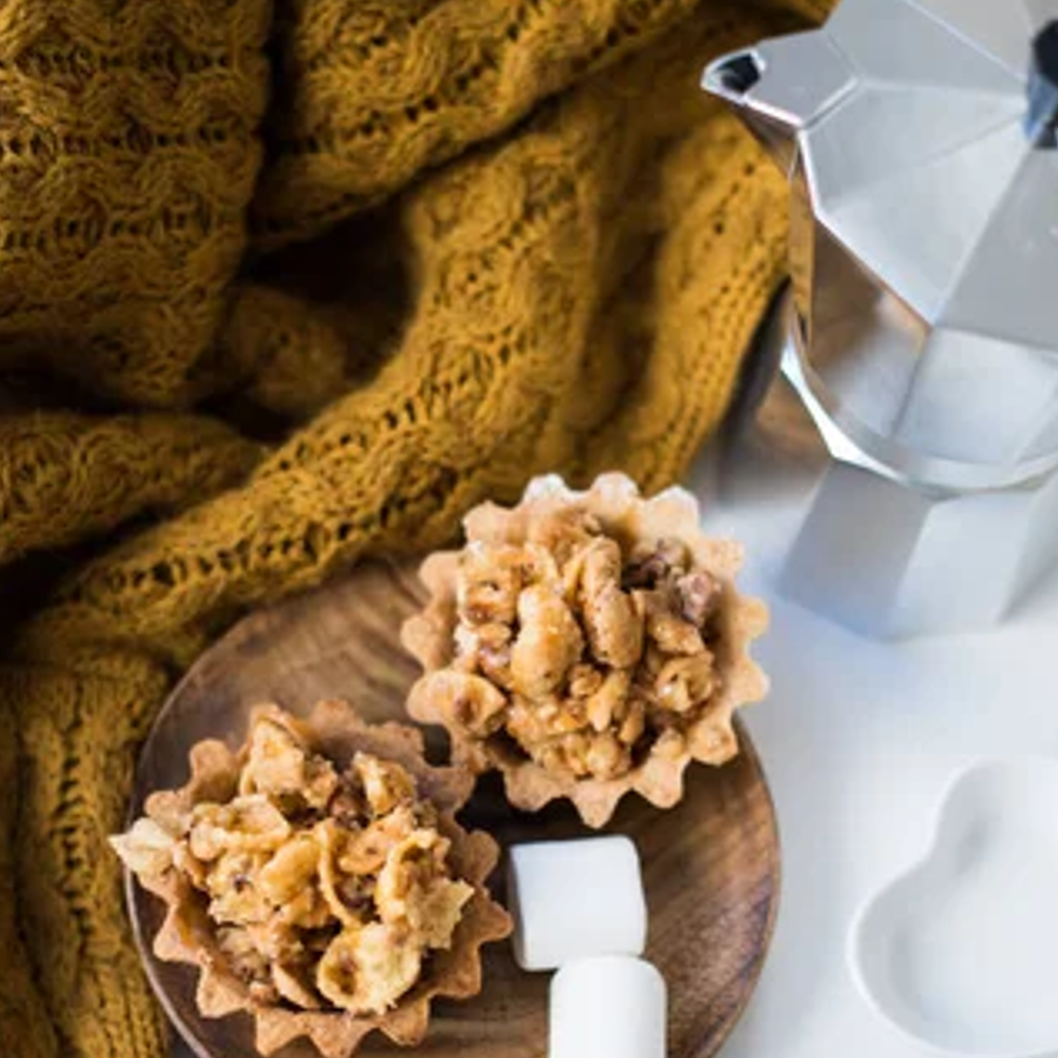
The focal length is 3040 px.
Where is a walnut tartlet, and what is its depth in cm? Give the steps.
Position in the image: (318, 879)
Opposite edges: (151, 796), (478, 962)
Size in pixels = √((478 − 151)² + (962 − 796)²) = 367 px
Actual size ≈ 8.0 cm
Depth = focal length × actual size ÷ size in pixels = 3040 × 8.0 ÷ 367 = 66.3 cm
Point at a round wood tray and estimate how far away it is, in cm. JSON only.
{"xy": [508, 1016], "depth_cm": 69.0}
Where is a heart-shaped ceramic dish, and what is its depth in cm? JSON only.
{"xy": [1016, 919], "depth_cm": 71.4}
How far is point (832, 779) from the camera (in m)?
0.73
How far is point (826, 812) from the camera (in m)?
0.73
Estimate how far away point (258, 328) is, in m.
0.74
